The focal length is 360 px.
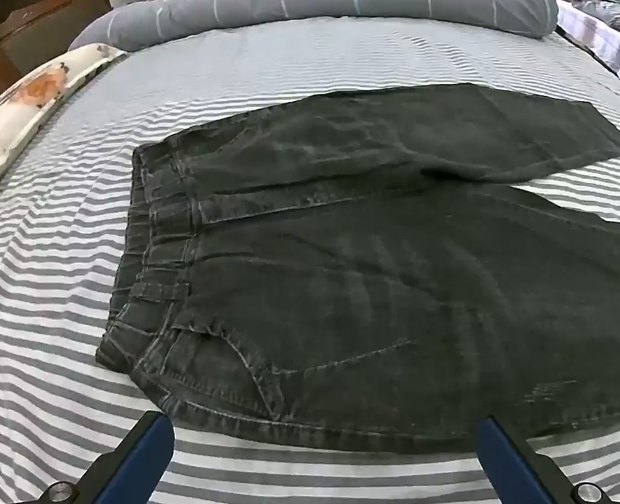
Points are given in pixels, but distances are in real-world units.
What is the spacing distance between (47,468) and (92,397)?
8.1 cm

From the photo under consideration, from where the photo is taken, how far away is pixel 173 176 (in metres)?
0.400

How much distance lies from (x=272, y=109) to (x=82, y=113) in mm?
471

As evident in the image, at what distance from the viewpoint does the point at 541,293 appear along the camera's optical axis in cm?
27.0

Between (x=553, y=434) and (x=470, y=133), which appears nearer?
(x=553, y=434)

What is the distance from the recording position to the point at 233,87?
0.557m

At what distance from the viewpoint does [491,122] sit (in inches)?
17.30

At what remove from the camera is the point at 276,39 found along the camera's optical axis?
28.76 inches

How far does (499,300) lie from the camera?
0.269 m

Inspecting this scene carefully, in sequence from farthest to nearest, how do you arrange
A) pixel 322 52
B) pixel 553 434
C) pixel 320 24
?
pixel 320 24
pixel 322 52
pixel 553 434

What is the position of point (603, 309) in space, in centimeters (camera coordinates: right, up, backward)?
(27.4, -4.2, -25.3)

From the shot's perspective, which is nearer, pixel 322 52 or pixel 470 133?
pixel 470 133

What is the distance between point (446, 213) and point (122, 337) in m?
0.316

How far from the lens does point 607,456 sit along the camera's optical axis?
0.175 metres

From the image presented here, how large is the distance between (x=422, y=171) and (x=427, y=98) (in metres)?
0.207

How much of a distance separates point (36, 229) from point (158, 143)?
0.204 metres

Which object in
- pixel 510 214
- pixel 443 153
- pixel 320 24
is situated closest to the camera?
pixel 510 214

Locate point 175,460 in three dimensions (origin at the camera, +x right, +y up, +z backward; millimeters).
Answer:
(-99, -145, -214)

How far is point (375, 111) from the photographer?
0.461 m

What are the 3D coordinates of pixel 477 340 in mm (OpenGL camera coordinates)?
(129, -65, -250)

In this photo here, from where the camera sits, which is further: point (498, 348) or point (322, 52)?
point (322, 52)

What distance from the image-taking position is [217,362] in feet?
0.843

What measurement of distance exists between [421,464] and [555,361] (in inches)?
5.48
